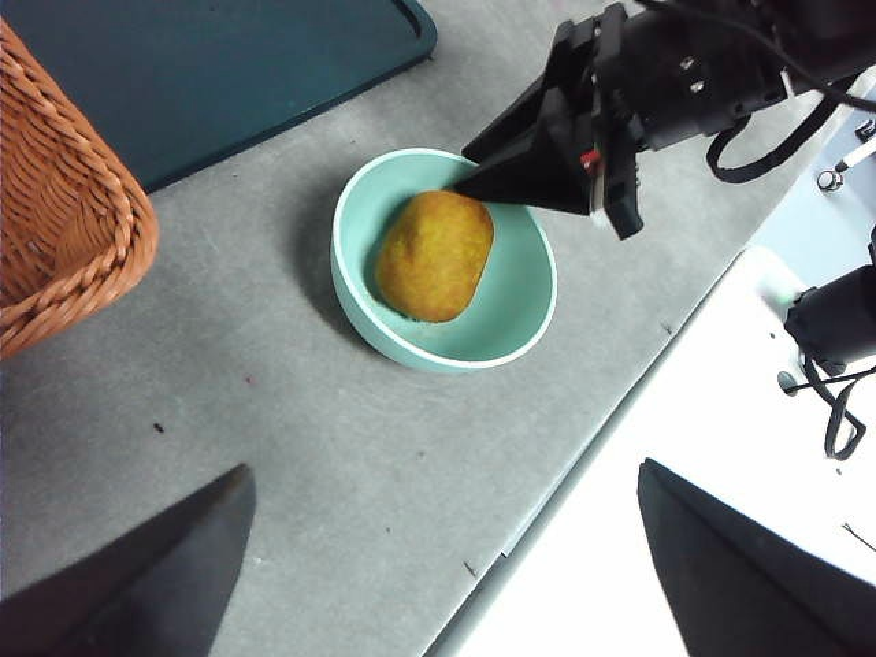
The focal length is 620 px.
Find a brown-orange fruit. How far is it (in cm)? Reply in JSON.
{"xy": [434, 253], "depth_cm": 31.4}
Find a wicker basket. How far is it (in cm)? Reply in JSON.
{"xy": [56, 204], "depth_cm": 25.2}
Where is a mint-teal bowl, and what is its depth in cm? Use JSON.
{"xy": [520, 308], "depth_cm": 33.3}
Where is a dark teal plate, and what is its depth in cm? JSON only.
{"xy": [207, 70], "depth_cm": 34.5}
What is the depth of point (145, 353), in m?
0.28
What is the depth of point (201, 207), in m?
0.32
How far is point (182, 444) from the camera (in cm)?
27.2
